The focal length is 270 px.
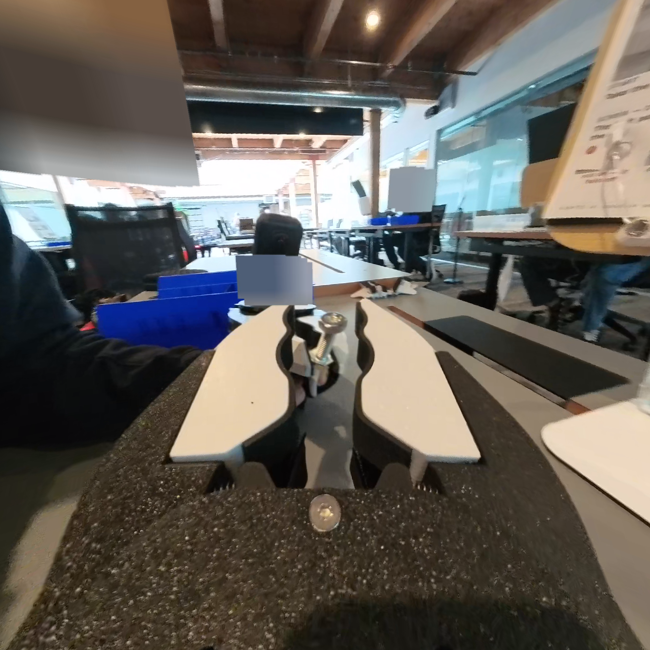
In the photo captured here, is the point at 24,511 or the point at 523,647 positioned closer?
the point at 523,647

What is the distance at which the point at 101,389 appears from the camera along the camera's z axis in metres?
0.26

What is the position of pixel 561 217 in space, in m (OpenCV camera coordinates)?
(0.209, -0.095, 0.241)

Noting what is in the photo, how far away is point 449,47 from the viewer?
415.7cm

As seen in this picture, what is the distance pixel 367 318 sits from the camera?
4.33 inches

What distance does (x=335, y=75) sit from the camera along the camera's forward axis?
4.26 m

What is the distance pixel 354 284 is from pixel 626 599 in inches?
25.86

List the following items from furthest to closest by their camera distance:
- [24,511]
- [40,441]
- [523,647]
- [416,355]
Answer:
1. [40,441]
2. [24,511]
3. [416,355]
4. [523,647]

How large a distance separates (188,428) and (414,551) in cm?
5.5

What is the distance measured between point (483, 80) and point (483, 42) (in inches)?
17.36

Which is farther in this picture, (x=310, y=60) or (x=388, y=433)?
(x=310, y=60)

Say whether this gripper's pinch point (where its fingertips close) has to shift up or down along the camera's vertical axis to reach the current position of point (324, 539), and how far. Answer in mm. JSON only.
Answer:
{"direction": "down", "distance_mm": 46}

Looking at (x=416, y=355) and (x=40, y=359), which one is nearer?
(x=416, y=355)

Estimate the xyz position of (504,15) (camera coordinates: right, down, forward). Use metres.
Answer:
(2.247, -3.877, 3.419)

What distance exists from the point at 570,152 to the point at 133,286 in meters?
1.56

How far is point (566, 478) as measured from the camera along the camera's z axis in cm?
19.5

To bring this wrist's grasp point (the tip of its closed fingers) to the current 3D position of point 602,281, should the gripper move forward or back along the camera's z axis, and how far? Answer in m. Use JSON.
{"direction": "forward", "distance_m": 1.427}

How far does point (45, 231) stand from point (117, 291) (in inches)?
137.89

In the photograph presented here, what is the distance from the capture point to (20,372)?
248mm

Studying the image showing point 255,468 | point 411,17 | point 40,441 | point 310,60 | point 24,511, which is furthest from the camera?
point 310,60

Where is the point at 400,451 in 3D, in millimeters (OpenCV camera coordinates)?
(18, 30, 64)

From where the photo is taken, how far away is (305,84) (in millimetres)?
4113

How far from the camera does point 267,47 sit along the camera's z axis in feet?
12.76

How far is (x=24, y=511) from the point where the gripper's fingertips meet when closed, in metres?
0.27

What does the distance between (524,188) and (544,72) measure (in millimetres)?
3135

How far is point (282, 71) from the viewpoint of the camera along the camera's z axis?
4038 millimetres

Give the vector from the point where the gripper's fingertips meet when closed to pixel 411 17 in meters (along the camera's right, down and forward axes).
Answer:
(1.074, -3.823, 3.256)
